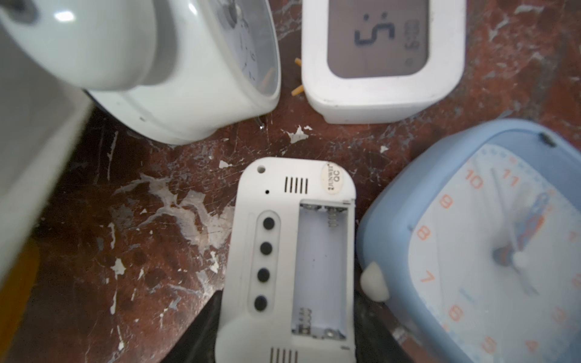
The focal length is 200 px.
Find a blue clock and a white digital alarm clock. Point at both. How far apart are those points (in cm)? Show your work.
Blue clock: at (471, 251), depth ≈ 8.5 cm
White digital alarm clock: at (292, 238), depth ≈ 8.7 cm
Difference in the image plane ≈ 7.4 cm
Depth difference = 8.7 - 8.5 = 0.2 cm
Straight-line distance = √(difference in the image plane² + depth difference²) = √(7.4² + 0.2²) = 7.4 cm
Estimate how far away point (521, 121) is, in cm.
8.1
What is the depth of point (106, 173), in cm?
13.9
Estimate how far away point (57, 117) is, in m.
0.099
